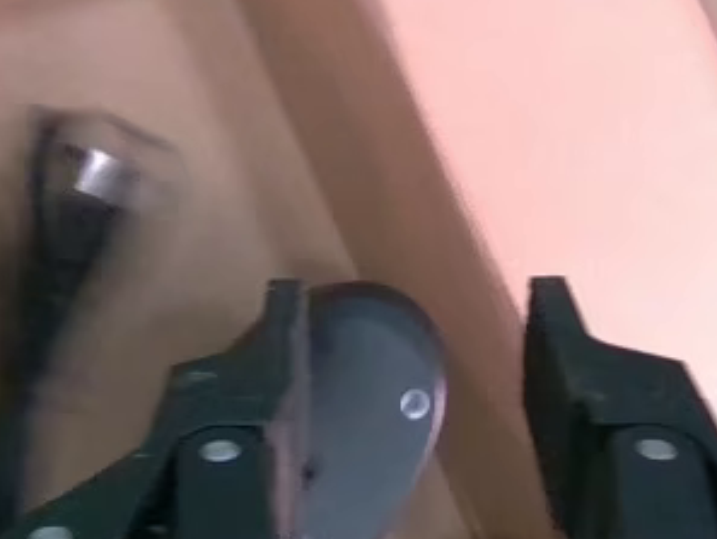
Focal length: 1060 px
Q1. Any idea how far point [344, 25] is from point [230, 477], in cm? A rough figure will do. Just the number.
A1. 20

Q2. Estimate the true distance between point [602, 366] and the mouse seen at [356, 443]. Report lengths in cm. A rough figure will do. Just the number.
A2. 13

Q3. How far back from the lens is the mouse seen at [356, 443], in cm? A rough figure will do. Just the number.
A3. 25

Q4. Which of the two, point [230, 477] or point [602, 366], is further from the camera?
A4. point [602, 366]

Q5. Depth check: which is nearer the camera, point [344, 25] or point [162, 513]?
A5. point [162, 513]

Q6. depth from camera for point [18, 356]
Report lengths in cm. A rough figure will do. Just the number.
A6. 27

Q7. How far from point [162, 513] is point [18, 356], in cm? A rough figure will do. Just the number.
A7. 17

